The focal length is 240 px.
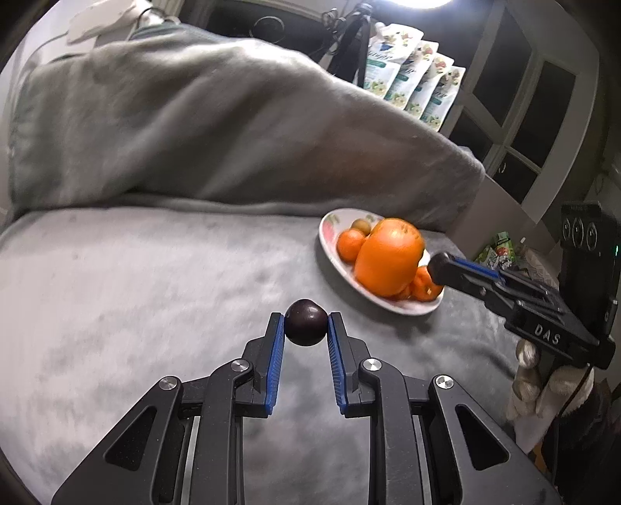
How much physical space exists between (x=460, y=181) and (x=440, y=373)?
0.38 m

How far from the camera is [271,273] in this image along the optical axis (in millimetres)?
236

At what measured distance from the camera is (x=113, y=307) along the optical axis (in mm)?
145

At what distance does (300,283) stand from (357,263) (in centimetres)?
6.3

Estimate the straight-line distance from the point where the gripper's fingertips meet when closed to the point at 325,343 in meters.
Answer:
0.08

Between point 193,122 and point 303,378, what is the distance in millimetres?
256

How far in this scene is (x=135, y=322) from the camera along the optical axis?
14.7 cm

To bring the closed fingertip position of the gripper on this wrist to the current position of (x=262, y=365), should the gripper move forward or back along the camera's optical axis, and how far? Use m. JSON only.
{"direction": "back", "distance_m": 0.051}

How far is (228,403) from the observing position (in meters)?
0.06

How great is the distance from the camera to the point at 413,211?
0.41 m

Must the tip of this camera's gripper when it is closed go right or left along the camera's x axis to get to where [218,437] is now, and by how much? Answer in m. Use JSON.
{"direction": "left", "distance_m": 0.023}

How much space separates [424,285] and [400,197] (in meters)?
0.20

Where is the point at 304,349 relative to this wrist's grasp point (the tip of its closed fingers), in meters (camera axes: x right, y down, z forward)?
(-0.001, 0.040, 0.056)

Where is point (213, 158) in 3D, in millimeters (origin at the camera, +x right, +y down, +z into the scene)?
(-108, -116, 246)

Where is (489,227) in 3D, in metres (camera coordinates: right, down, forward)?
(0.587, -0.100, 0.593)

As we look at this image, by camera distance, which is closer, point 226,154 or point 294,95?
point 294,95

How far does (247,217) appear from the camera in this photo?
0.955 ft

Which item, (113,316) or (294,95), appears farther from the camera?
(294,95)

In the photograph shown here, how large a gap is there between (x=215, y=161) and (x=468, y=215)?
23.29 inches

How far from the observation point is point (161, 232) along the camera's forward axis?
0.22m

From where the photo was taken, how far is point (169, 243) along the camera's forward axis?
0.707ft

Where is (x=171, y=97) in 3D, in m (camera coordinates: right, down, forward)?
(-0.133, -0.158, 0.168)

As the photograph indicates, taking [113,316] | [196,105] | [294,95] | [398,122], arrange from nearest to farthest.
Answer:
[113,316]
[196,105]
[294,95]
[398,122]

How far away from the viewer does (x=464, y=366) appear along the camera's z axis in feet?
0.70

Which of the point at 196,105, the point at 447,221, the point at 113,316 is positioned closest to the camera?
the point at 113,316

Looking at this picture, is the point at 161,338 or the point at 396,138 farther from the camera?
the point at 396,138

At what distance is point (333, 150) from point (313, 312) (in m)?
0.23
